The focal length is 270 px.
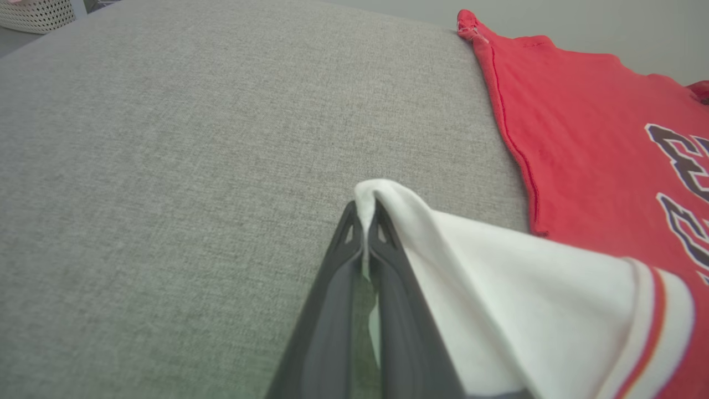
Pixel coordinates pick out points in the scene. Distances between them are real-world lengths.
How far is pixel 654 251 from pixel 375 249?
147 mm

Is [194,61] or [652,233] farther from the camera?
[194,61]

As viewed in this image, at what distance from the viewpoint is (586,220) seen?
12.9cm

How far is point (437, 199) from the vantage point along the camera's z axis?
130 mm

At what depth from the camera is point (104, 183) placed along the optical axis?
116mm

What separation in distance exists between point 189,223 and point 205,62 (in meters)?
0.126

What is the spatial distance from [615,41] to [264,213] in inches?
27.74

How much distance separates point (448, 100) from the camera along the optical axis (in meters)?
0.181

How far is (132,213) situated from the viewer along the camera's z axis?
0.360 ft

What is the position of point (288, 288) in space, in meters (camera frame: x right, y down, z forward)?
(-0.024, 0.037, 0.100)

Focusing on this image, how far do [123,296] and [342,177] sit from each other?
0.096 m

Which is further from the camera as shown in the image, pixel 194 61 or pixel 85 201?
pixel 194 61

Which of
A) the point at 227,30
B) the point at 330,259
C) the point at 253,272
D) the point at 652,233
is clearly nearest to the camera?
the point at 330,259

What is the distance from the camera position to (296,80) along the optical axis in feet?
0.574

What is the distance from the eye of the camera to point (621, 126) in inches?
7.47

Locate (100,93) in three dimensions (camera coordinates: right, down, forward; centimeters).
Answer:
(-14.9, -5.7, 15.2)

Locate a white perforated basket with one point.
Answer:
[32,14]

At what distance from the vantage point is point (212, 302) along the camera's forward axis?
0.095 metres
